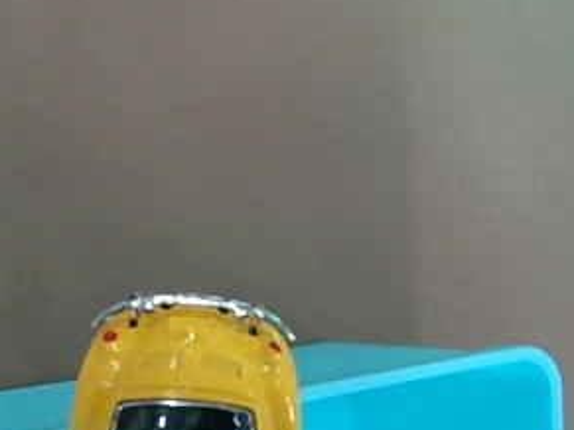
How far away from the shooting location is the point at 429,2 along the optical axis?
330mm

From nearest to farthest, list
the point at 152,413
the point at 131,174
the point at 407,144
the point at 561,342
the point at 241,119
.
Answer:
the point at 152,413
the point at 131,174
the point at 241,119
the point at 407,144
the point at 561,342

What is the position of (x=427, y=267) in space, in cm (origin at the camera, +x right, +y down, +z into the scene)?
(5.8, 2.3, 32.4)

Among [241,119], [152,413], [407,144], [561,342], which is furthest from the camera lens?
[561,342]

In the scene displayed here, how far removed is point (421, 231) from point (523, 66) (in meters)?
0.090

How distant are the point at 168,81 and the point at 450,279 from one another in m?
0.145

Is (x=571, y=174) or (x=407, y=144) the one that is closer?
(x=407, y=144)

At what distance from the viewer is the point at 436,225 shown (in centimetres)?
32.8

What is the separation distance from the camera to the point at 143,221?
26.7 cm

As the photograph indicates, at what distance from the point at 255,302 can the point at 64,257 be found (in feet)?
0.242

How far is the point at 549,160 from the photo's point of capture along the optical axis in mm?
358

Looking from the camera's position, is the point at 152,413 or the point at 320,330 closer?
the point at 152,413

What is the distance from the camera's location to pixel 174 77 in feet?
0.902

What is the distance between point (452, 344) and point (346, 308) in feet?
0.188

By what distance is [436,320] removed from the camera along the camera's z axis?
32.6cm

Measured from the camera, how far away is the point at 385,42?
1.046 feet

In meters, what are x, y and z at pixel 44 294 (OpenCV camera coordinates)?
(-0.081, 0.027, 0.249)

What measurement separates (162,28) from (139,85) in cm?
2.2

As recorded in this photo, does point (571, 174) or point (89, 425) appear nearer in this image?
point (89, 425)

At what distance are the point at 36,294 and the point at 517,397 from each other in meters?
0.157

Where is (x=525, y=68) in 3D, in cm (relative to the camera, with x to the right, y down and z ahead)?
(10.3, -6.3, 35.3)

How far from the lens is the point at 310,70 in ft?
0.990

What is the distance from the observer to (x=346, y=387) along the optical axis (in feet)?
0.638
